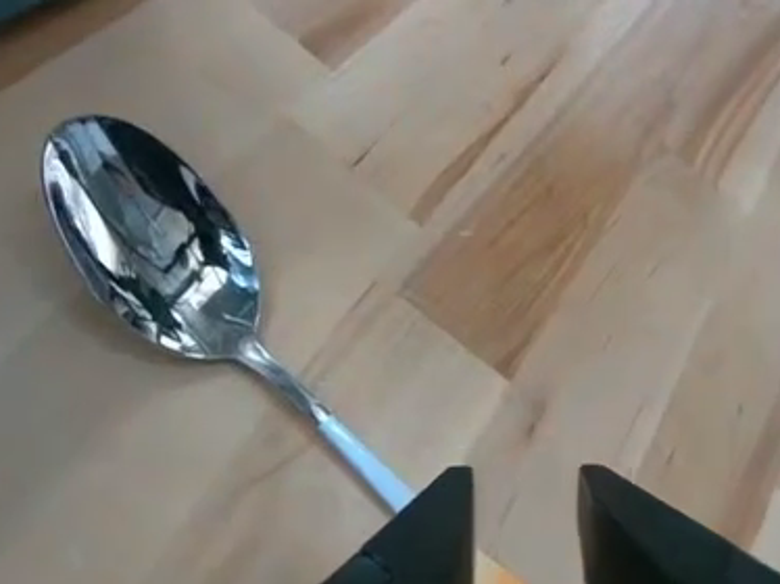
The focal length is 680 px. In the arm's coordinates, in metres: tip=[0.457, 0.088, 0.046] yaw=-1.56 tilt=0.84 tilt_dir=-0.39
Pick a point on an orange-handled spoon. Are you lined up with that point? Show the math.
Orange-handled spoon: at (215, 293)
Spot straight below the gripper: (420, 550)
Offset right in the picture: about -0.053 m
Offset up in the picture: about 0.047 m
Picture right, in the arm's axes = (cos(yaw), sin(yaw)) = (cos(-1.56), sin(-1.56)) = (0.011, -1.000)
Picture up, in the arm's axes = (-sin(yaw), cos(yaw)) = (1.000, 0.011)
Move = offset right * picture right + offset up * picture up = -0.053 * (0.011, -1.000) + 0.047 * (1.000, 0.011) = (0.046, 0.054) m
Target = tip + move = (0.457, 0.088) + (0.046, 0.054) = (0.503, 0.142) m
Length of the move = sqrt(0.046^2 + 0.054^2) = 0.071 m
Lined up (within 0.02 m)? 0.071 >= 0.02, so no
